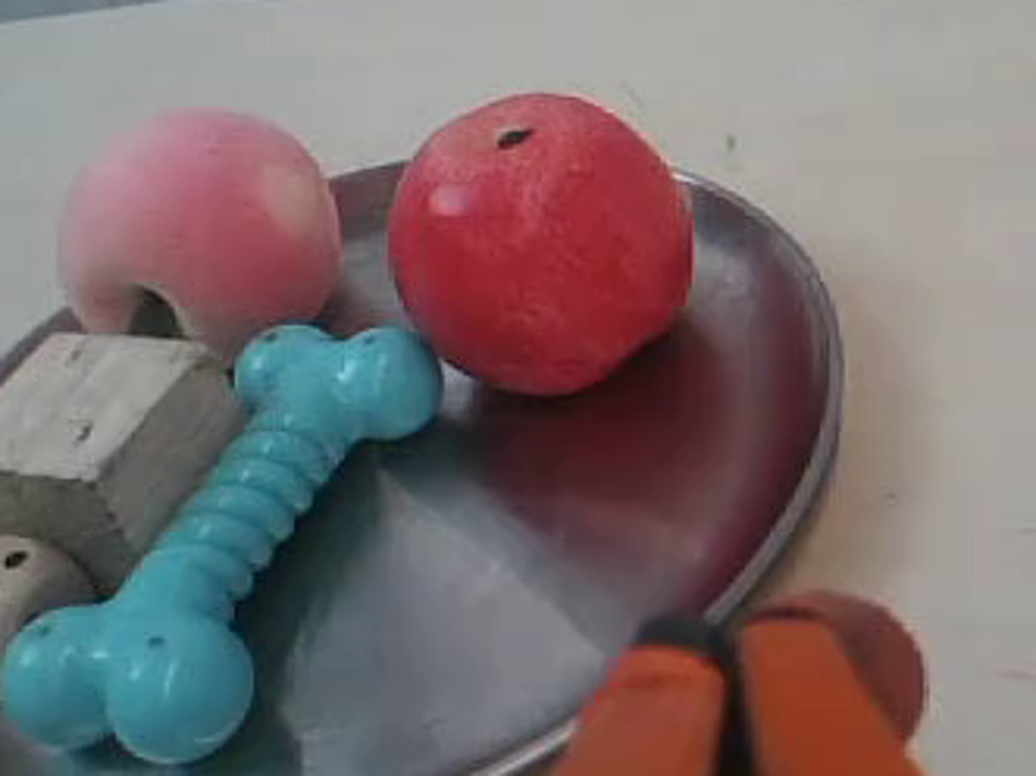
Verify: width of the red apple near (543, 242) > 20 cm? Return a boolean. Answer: False
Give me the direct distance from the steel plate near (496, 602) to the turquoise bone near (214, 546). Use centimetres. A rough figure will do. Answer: 7 cm.
